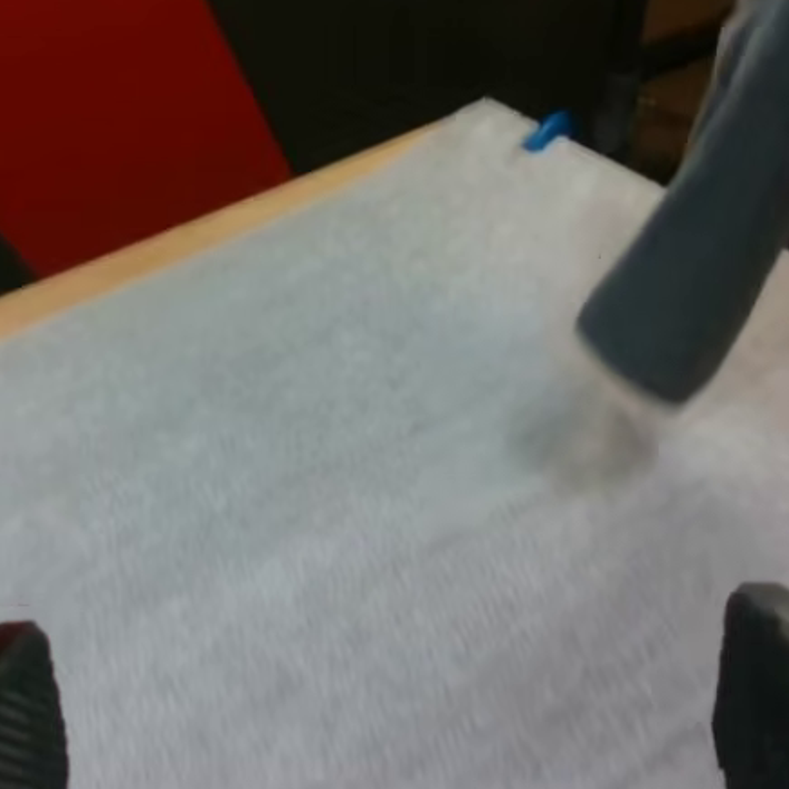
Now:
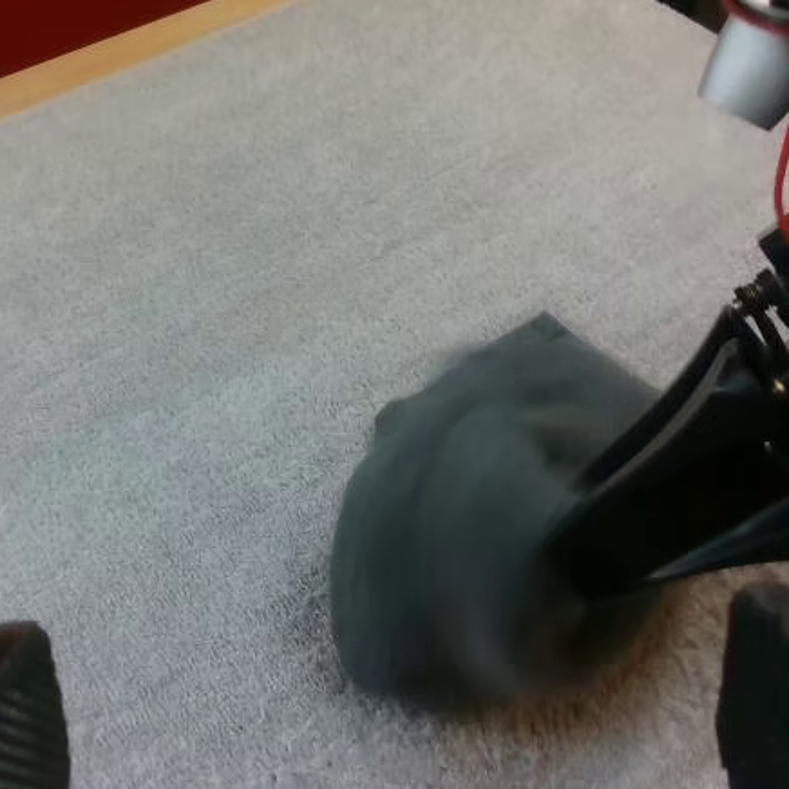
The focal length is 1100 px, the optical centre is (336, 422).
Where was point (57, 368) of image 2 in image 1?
[95, 556]
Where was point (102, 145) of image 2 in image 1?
[140, 341]
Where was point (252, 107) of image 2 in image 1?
[281, 300]
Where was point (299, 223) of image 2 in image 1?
[327, 408]
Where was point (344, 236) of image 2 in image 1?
[371, 419]
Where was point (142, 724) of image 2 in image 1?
out of view
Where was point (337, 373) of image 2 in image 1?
[368, 554]
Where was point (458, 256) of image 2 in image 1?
[482, 435]
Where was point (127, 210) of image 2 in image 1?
[164, 401]
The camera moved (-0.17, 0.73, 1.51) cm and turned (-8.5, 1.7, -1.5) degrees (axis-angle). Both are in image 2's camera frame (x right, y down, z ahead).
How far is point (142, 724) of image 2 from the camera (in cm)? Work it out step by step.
Match in image 1: out of view, so can't triangulate
Estimated depth ≈ 40.7 cm
